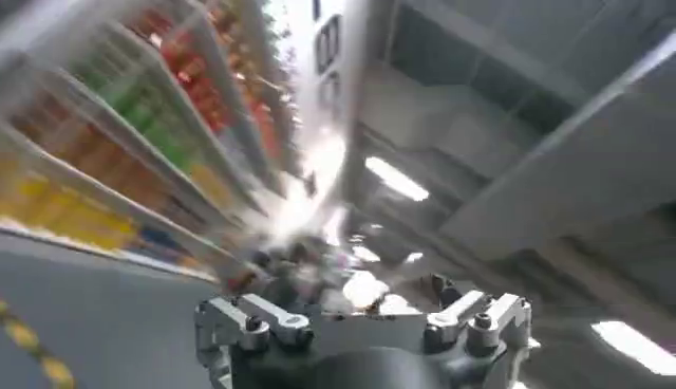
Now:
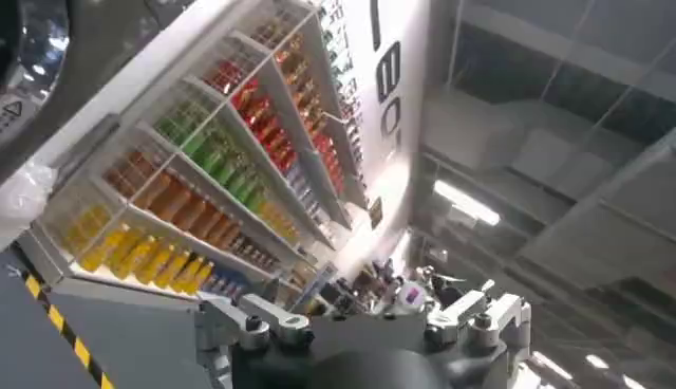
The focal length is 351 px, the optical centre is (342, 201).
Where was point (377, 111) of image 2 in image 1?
[315, 82]
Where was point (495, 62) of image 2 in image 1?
[429, 46]
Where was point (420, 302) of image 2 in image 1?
[348, 271]
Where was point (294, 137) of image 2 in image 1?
[226, 99]
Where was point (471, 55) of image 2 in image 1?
[407, 36]
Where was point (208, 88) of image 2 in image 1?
[133, 35]
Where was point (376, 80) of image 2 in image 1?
[315, 51]
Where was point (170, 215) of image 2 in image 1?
[90, 167]
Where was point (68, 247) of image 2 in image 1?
out of view
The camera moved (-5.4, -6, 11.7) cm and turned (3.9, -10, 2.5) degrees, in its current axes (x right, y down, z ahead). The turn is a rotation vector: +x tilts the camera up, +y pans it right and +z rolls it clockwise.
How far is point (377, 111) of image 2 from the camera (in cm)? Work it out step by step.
In image 1: (315, 82)
Lens distortion: small
Corrected for the turn = (315, 82) rotated by (-3.9, 10, -2.5) degrees = (372, 108)
Disparity in x = 372 - 377 = -5 px, too small to triangulate
Depth ≈ 360.0 cm
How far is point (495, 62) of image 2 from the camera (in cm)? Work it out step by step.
In image 1: (429, 46)
Lens distortion: small
Corrected for the turn = (429, 46) rotated by (-3.9, 10, -2.5) degrees = (487, 61)
Disparity in x = 487 - 495 = -8 px, too small to triangulate
Depth ≈ 371.7 cm
